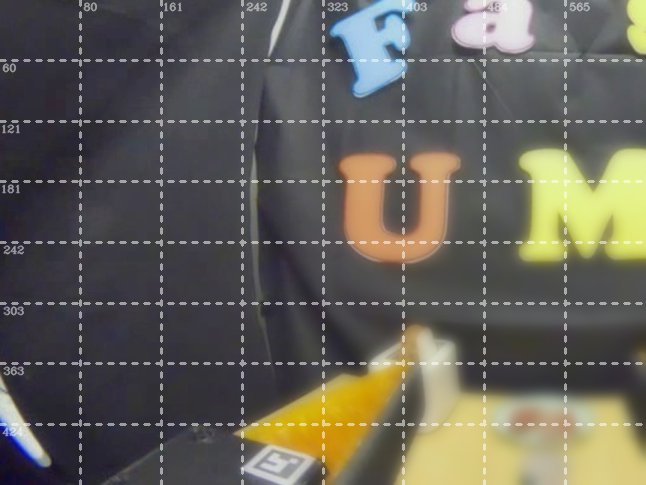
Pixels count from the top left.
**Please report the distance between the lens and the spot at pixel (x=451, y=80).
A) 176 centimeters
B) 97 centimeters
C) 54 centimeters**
B

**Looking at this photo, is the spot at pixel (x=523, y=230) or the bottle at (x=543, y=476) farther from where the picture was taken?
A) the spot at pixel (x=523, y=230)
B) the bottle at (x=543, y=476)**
A

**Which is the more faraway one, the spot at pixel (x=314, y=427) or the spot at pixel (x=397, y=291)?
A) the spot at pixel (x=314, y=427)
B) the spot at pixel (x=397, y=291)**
B

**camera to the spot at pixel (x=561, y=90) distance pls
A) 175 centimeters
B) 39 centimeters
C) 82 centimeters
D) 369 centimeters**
C

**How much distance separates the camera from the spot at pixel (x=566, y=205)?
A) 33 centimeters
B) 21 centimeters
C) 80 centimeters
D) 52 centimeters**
C

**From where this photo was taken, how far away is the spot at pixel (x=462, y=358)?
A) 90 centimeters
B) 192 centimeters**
A

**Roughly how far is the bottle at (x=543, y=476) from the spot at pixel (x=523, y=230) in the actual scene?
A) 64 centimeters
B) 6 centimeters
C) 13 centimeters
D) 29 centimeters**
A

